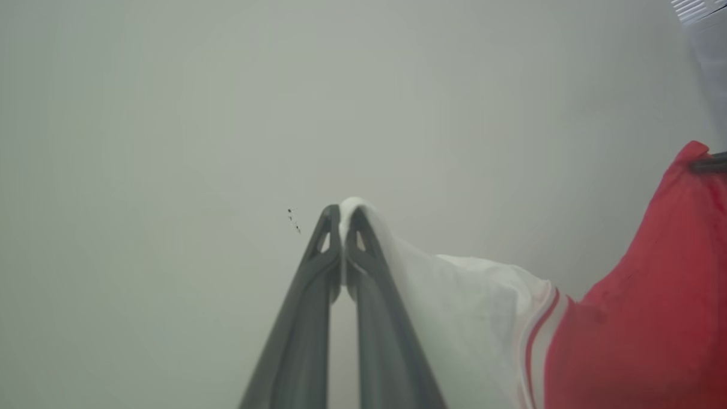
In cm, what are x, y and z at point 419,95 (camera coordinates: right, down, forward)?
(9.4, -18.4, 48.9)

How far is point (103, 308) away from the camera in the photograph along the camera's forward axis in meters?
0.337

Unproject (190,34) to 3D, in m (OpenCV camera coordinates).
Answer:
(-0.276, -0.271, 0.442)

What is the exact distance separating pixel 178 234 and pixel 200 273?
57mm

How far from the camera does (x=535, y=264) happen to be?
1.594 feet

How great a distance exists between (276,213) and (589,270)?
53.1cm

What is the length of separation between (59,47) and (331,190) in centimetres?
47.5

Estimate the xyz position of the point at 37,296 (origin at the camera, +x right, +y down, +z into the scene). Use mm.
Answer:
(-385, 111, 320)

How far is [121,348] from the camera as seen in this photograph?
1.108 feet

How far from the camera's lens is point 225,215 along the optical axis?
37.8 centimetres

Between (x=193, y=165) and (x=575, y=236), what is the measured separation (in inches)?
24.35

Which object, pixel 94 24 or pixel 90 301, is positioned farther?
pixel 94 24

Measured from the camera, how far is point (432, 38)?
530 mm

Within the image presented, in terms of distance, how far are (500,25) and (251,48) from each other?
18.51 inches

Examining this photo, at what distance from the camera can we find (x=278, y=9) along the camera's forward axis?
1.556ft

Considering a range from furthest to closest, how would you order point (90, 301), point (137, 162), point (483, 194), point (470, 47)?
point (470, 47) > point (483, 194) > point (137, 162) > point (90, 301)

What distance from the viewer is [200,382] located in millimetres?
355

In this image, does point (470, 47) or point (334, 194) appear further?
point (470, 47)

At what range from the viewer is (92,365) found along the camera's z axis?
32.8 centimetres

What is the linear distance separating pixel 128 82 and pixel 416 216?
479 millimetres

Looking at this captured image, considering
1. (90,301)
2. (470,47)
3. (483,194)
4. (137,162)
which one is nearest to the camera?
(90,301)

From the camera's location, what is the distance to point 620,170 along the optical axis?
55.4 cm
